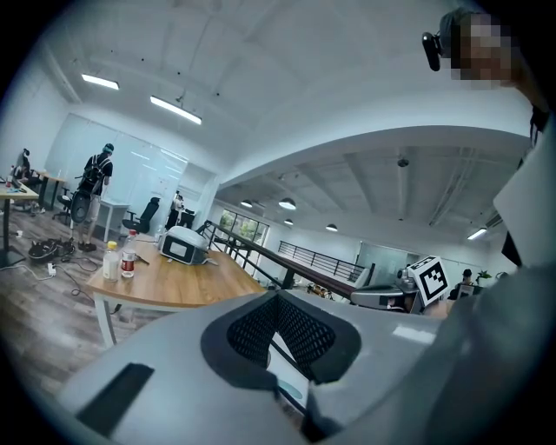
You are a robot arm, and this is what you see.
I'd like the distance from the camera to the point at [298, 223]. About 7.77 metres.
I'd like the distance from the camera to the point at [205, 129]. About 3.09 metres.
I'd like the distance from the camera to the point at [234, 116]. About 2.71 metres.
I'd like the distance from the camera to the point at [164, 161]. About 2.69 metres.
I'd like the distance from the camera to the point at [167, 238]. About 0.80 metres.
